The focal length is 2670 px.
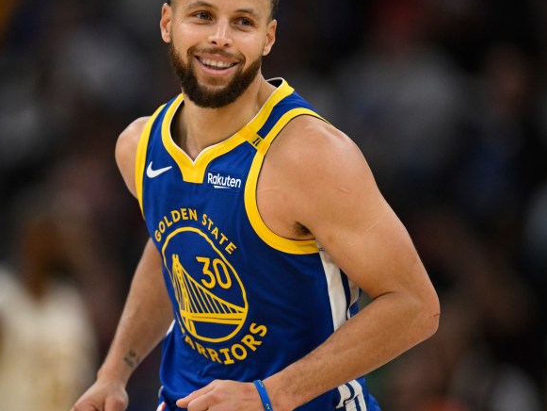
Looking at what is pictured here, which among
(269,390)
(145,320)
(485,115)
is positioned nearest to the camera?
(269,390)

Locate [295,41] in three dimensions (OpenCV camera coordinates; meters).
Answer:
(0.19, -1.44, 23.50)

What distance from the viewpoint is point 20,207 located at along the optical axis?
22552mm

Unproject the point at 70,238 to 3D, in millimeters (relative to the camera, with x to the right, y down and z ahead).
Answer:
(-1358, 217, 17787)

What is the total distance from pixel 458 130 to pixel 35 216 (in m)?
5.48

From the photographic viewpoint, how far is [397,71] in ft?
74.9

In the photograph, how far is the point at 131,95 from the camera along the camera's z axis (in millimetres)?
24026

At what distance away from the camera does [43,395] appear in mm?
16643

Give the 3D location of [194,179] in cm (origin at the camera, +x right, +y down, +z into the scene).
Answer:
(-25, -8, 854)

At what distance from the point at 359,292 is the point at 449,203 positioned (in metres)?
12.5

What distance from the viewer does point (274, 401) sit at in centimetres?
777

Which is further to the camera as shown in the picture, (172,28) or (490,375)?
(490,375)

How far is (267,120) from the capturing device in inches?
334

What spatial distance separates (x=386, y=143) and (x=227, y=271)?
44.8ft

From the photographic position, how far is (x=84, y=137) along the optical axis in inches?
905

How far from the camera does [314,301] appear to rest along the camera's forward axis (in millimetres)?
8442

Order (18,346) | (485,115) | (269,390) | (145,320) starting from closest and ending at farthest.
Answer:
1. (269,390)
2. (145,320)
3. (18,346)
4. (485,115)

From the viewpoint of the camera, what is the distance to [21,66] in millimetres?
24550

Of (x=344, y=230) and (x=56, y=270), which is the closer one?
(x=344, y=230)

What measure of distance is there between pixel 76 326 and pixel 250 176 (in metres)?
9.07

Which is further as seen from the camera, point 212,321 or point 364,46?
point 364,46

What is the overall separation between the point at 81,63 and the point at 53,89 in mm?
578

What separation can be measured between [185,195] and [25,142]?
15163 mm
